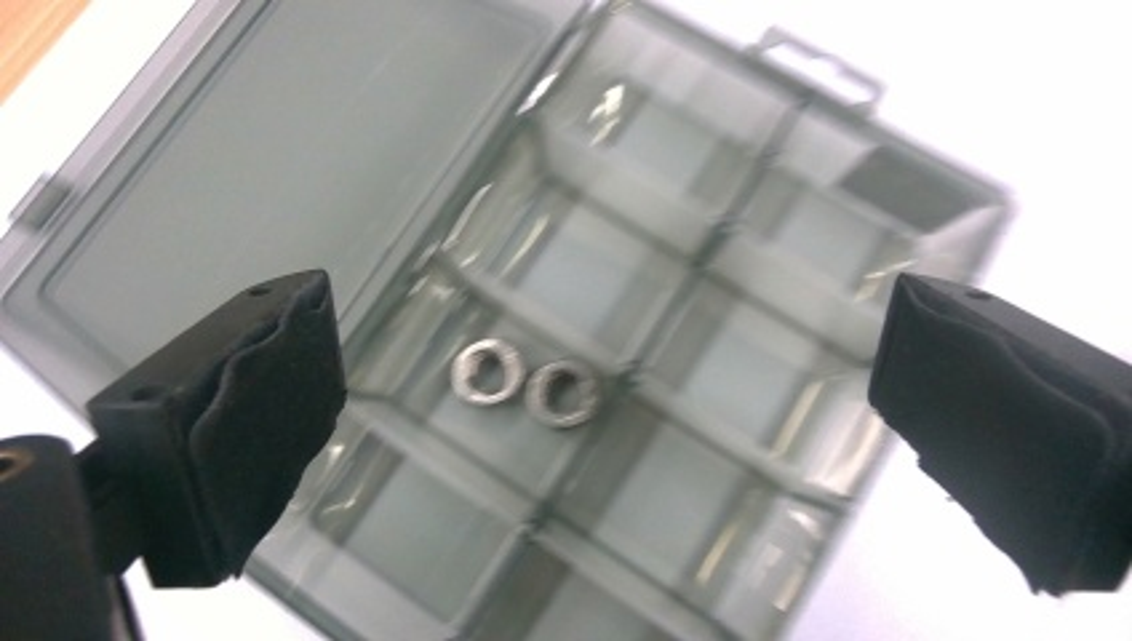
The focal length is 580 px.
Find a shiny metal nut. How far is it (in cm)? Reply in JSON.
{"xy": [489, 351], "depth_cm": 18.9}
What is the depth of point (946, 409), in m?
0.078
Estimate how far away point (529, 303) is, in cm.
19.5
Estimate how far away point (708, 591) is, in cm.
17.7
